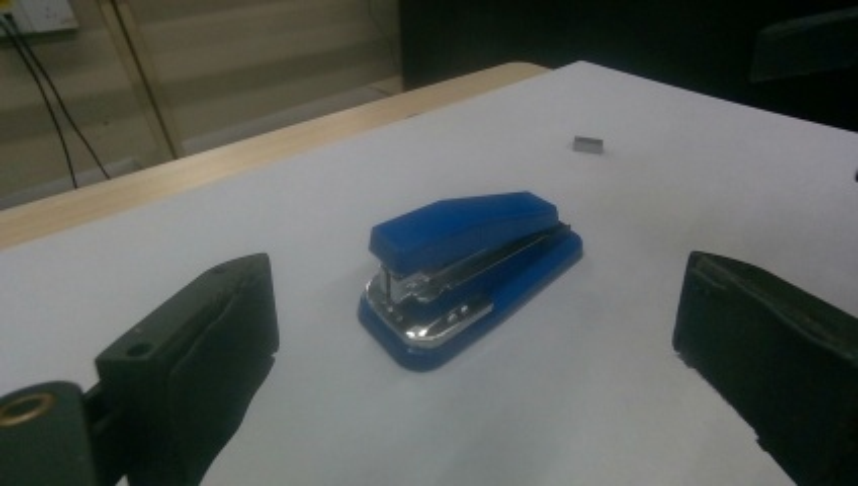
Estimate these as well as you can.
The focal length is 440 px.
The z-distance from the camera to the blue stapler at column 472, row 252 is 20.7 cm.
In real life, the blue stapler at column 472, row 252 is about 11.7 cm long.
